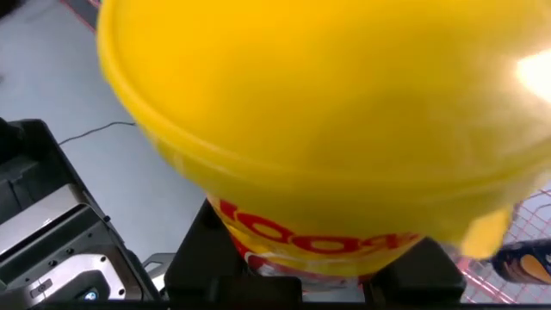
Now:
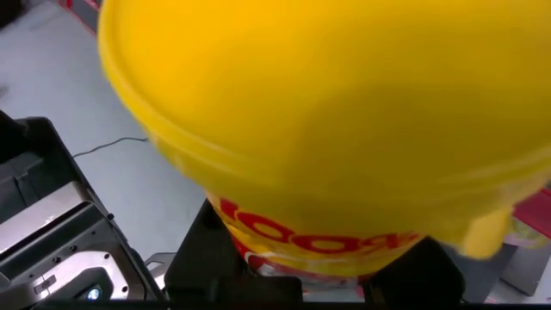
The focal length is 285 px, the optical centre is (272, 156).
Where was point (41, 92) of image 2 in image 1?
[36, 80]
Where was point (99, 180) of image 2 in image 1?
[89, 162]
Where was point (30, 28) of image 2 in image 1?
[26, 20]
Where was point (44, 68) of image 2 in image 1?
[39, 58]
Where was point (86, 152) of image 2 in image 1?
[77, 137]
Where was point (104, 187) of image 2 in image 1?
[94, 169]
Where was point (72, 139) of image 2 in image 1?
[65, 124]
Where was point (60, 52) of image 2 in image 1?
[55, 43]
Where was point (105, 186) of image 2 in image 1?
[95, 168]
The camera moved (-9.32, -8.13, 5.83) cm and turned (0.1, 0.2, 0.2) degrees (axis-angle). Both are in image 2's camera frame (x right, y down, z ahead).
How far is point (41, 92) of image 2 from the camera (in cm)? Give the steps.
Same point in image 1: (36, 80)
Lens distortion: small
Without the rotation = (36, 80) rotated by (-0.1, -0.2, -0.2) degrees = (34, 81)
Parallax in y = 81 - 92 = -11 px
Pixels from centre = 81 - 156 = -75 px
Depth = (focal length * move down - pixels from centre * move ahead) / parallax = (285 * (-8.13) - (-75) * 5.83) / (-11) = (-2317.05 - (-437.25)) / (-11) = -1879.8 / (-11) = 170.9 cm
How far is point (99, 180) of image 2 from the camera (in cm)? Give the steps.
Same point in image 1: (89, 162)
Lens distortion: small
Without the rotation = (89, 162) rotated by (-0.1, -0.2, -0.2) degrees = (88, 163)
Parallax in y = 163 - 180 = -17 px
Pixels from centre = 163 - 156 = 7 px
Depth = (focal length * move down - pixels from centre * move ahead) / parallax = (285 * (-8.13) - 7 * 5.83) / (-17) = (-2317.05 - 40.81) / (-17) = -2357.86 / (-17) = 138.7 cm
